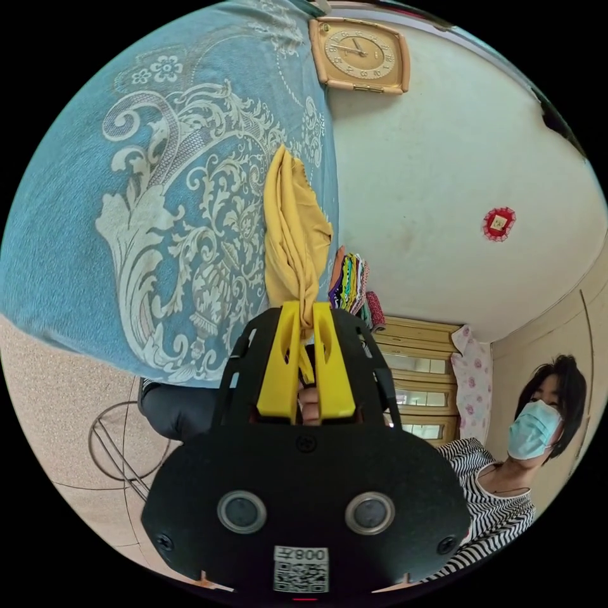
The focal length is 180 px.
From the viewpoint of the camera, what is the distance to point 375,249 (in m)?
1.68

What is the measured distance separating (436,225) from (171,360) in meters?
1.82

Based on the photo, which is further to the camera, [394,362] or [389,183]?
[394,362]

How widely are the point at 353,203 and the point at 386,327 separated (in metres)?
2.05

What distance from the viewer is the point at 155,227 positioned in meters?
0.14

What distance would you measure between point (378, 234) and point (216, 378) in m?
1.69

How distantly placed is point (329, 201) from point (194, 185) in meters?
0.99

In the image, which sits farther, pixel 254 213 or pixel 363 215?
pixel 363 215

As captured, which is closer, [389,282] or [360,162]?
[360,162]

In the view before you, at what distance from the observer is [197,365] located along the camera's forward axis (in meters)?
0.23

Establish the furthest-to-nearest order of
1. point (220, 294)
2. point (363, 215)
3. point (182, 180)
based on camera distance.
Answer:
point (363, 215) → point (220, 294) → point (182, 180)

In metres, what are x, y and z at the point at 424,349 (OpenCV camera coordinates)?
(1.897, 0.645, 2.419)

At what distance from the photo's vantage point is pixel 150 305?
0.14 metres

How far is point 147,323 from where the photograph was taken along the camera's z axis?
0.14 m

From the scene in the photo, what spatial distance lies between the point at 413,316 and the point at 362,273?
5.789 ft

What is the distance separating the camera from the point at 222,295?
273 mm

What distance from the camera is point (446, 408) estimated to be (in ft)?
6.49

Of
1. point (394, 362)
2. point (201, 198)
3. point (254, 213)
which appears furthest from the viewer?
point (394, 362)

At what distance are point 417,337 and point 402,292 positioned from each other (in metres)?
0.90

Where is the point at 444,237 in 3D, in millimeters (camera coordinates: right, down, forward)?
(1270, -659, 1254)

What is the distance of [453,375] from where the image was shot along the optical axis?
6.998ft

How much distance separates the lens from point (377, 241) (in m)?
1.57

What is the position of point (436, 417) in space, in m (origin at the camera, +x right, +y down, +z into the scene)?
(2.002, 1.661, 1.974)
